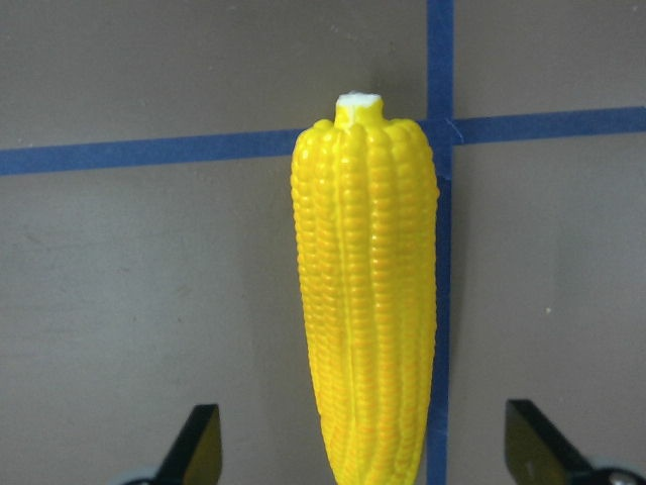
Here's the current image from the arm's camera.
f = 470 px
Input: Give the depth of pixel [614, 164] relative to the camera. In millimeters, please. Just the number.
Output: 189
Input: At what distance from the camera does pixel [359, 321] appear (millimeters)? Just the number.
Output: 156
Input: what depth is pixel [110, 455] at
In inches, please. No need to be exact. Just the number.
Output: 9
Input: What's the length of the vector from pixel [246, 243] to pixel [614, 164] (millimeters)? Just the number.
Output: 153
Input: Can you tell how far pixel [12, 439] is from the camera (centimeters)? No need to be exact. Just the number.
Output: 22
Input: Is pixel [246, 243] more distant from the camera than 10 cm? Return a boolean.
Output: True
